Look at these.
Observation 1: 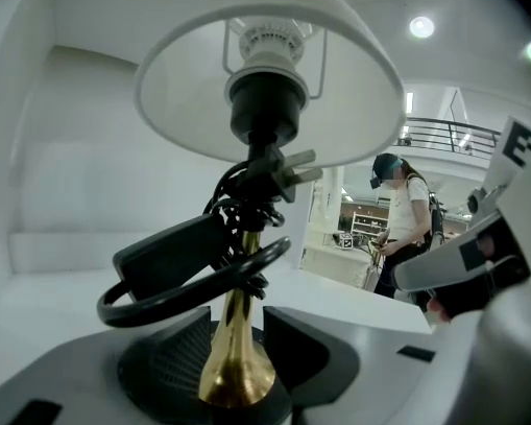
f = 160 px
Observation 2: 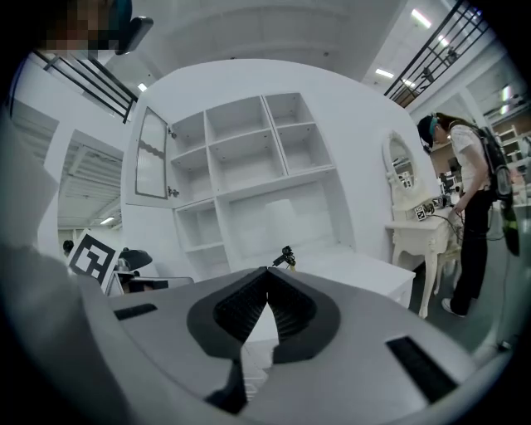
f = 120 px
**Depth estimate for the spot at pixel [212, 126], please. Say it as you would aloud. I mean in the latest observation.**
Eighty-five centimetres

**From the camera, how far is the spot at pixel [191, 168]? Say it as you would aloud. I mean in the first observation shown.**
Forty-one centimetres

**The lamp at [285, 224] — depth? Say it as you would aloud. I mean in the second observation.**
Forty-seven centimetres

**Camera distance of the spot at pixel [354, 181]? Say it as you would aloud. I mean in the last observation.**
Eighty-eight centimetres

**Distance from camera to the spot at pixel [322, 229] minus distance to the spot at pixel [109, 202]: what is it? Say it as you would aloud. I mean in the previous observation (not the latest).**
Eighty-five centimetres

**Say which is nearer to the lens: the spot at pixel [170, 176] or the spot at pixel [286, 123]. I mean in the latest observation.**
The spot at pixel [170, 176]

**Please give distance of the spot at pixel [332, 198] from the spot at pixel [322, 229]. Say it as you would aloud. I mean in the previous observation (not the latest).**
Sixty-six centimetres

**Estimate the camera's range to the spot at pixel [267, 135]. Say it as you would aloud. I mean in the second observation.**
Seventy-three centimetres

